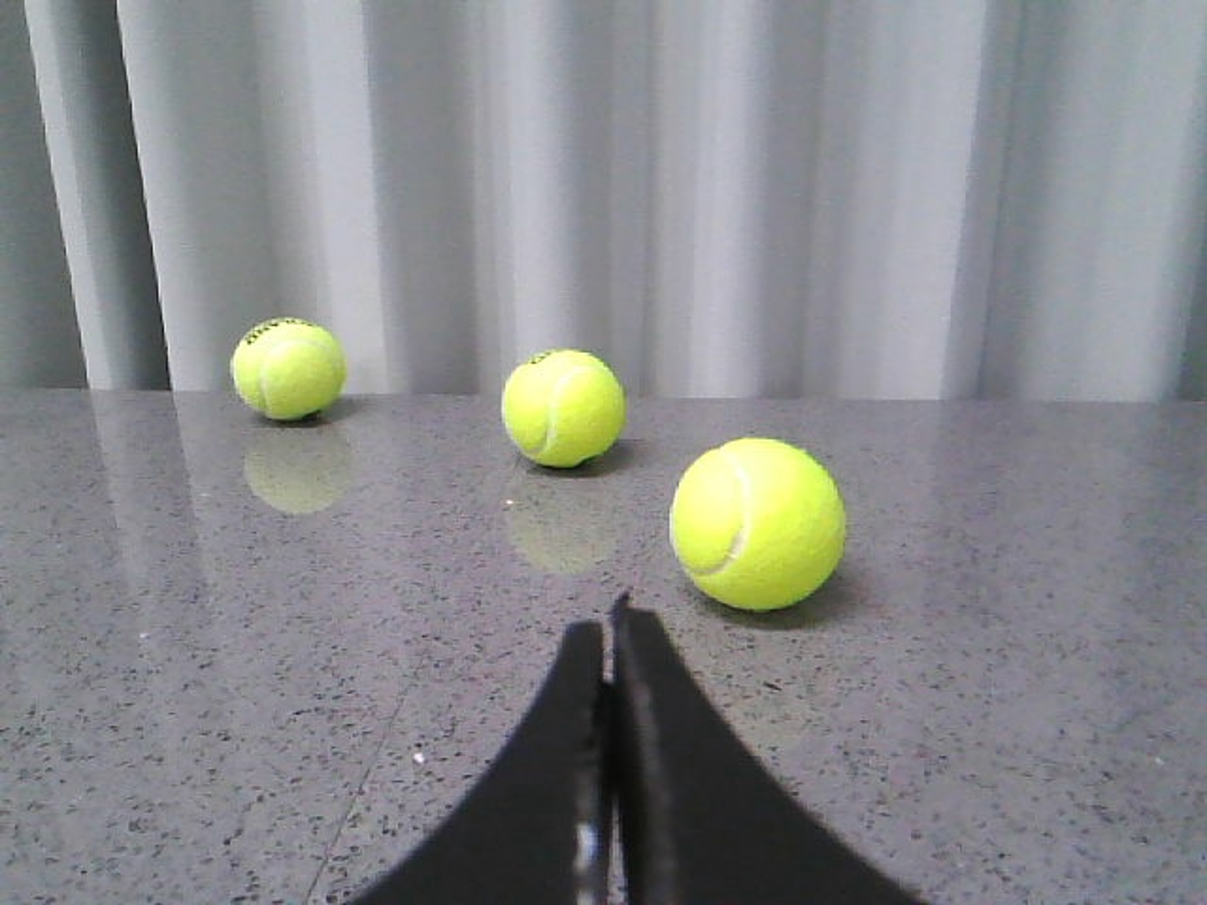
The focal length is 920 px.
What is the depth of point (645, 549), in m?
0.411
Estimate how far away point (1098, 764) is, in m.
0.269
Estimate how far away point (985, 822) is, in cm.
24.6
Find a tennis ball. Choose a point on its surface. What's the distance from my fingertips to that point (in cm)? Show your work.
Where the fingertips would meet: at (616, 683), depth ~ 11.7 cm
Tennis ball: at (757, 510), depth ~ 33.1 cm
Ahead = object depth - fingertip depth = 33.1 - 11.7 = 21.4 cm
Right of the fingertips ~ 5.2 cm
Down from the fingertips ~ -0.4 cm
Straight-line distance = sqrt(ahead**2 + right**2 + down**2) = sqrt(21.4**2 + 5.2**2 + (-0.4)**2) = 22.0 cm
